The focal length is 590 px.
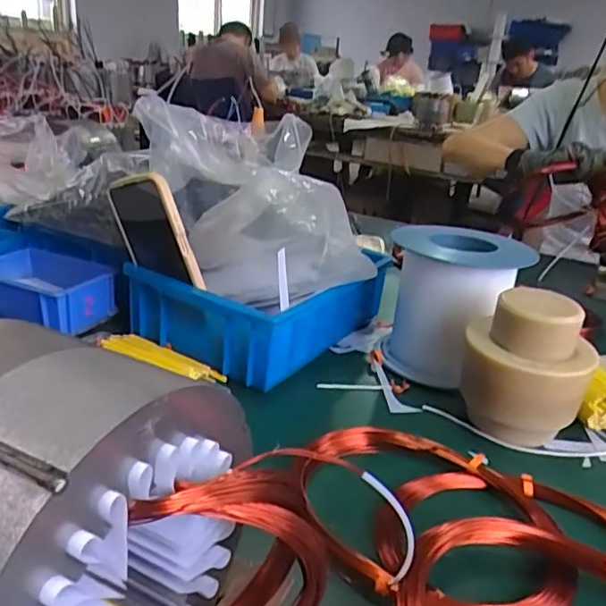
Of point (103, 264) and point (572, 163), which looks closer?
point (103, 264)

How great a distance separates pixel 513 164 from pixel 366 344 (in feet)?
1.909

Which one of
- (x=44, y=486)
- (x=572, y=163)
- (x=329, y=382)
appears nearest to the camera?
(x=44, y=486)

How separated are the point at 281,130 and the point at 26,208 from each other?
1.022 ft

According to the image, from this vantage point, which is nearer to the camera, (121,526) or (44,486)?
(44,486)

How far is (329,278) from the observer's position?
2.021ft

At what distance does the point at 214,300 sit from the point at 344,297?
0.487 feet

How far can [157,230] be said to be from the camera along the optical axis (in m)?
0.821

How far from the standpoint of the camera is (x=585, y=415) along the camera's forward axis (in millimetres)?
554

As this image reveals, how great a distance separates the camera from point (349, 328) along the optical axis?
71.7 cm

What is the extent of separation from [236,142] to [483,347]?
0.415 meters

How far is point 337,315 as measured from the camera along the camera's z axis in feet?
2.171

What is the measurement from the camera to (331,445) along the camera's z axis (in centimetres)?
49.5

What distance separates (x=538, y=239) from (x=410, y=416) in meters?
1.042

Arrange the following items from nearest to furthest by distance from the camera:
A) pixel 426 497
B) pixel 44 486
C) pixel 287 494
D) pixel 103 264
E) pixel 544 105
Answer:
1. pixel 44 486
2. pixel 287 494
3. pixel 426 497
4. pixel 103 264
5. pixel 544 105

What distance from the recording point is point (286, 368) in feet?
1.971

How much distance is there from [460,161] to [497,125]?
0.344ft

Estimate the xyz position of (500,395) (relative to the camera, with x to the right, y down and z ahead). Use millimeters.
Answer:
(173, 81, 516)

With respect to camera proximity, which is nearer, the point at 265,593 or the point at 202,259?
the point at 265,593

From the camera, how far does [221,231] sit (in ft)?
1.954

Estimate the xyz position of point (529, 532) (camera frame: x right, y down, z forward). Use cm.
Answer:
(15.0, 15.1, 38.9)

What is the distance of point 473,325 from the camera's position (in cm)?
55.2

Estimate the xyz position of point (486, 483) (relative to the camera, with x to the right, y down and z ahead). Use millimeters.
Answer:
(148, 146, 476)
